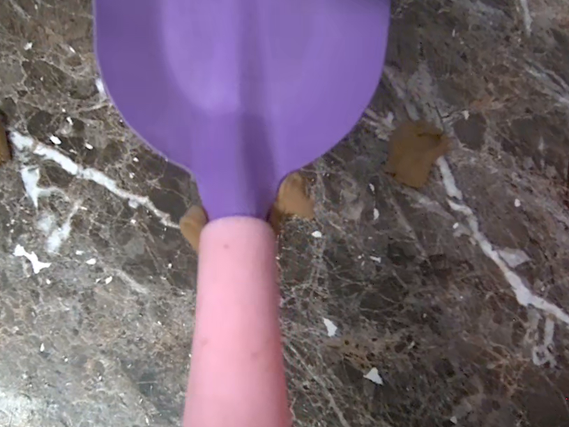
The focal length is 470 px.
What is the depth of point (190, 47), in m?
0.112
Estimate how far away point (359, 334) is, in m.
0.214
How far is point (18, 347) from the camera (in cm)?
21.7
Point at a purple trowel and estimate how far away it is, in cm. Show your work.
Position in the image: (242, 35)
Edges: (95, 6), (354, 124)
Apparent size = √((354 − 95)² + (124 − 6)²) = 285 px
Physical size ≈ 6.4 cm
Distance from the camera = focal length × physical size ÷ apparent size = 470 × 6.4 ÷ 285 = 10.6 cm
